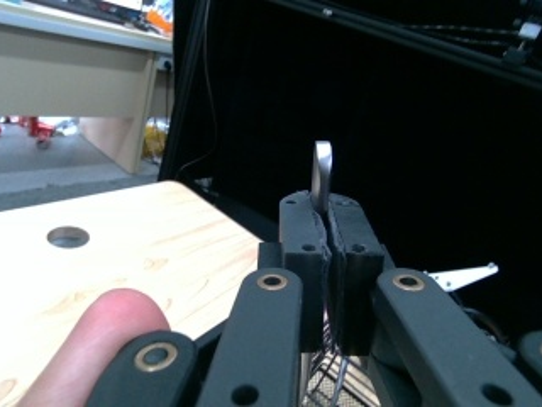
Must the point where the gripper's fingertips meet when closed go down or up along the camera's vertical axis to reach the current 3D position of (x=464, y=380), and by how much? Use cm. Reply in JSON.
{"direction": "down", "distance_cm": 1.7}

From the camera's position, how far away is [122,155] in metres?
2.101

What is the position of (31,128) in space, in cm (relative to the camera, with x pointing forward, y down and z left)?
(215.1, -43.3, 137.5)

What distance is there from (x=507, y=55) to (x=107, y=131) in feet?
6.473

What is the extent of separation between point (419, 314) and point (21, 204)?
1852 mm

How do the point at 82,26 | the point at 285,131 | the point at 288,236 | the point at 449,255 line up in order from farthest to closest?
the point at 82,26
the point at 285,131
the point at 449,255
the point at 288,236

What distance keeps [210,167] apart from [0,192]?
0.891 m

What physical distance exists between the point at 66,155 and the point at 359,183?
1649 mm

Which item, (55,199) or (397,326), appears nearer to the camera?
(397,326)

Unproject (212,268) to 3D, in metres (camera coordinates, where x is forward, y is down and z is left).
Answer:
(0.518, 0.091, 0.081)

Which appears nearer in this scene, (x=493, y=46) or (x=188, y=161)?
(x=493, y=46)

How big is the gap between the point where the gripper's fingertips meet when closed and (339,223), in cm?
2.0

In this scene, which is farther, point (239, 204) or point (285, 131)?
point (239, 204)

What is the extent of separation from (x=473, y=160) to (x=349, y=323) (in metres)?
1.108

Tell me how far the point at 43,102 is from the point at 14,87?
0.401 feet

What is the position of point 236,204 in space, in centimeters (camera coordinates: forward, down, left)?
(164.3, 0.4, 15.2)

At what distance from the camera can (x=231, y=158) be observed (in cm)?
160.1

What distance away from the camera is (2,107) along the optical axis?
148.4 centimetres

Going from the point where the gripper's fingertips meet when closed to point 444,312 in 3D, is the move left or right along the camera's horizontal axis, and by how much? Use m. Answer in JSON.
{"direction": "right", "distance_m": 0.016}

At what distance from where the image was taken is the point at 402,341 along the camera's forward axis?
0.204 ft

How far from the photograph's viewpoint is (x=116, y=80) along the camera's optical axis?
1753mm

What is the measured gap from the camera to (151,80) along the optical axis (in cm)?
186.3

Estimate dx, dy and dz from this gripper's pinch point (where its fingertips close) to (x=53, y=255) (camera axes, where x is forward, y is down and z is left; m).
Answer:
(0.340, 0.055, 0.277)

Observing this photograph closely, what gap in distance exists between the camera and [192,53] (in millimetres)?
1457

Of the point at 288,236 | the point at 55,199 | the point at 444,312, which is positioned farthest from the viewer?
the point at 55,199

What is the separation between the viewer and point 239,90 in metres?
1.484

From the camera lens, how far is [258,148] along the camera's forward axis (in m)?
1.498
